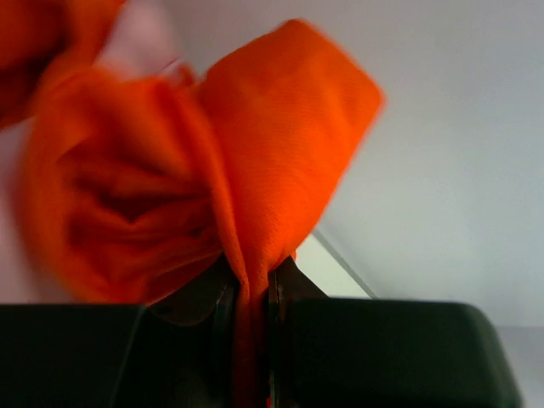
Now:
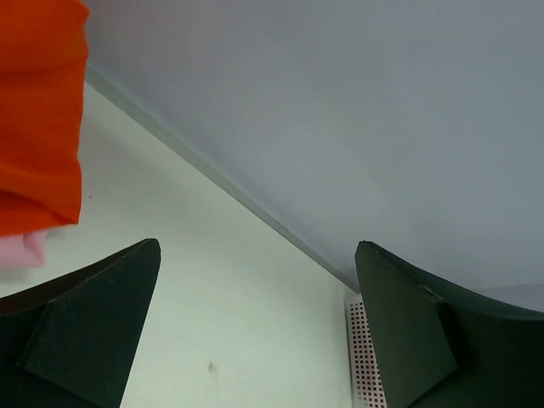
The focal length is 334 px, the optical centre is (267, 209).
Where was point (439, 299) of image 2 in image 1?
on the gripper
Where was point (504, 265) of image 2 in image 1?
out of view
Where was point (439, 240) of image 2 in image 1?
[501, 286]
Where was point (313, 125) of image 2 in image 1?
[437, 179]
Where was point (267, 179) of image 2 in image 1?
[353, 221]
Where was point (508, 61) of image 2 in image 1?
out of view
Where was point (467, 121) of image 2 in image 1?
out of view
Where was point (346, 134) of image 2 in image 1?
[467, 191]
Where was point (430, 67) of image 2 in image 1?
out of view
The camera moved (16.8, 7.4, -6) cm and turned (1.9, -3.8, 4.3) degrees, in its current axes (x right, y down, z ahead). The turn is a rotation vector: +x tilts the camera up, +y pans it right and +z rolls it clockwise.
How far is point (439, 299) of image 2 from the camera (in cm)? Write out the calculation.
Match in image 1: it moves with the camera, so can't triangulate
Estimated depth ≈ 8.0 cm
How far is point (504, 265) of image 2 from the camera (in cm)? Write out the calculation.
Match in image 1: out of view, so can't triangulate
Estimated depth ≈ 74.7 cm
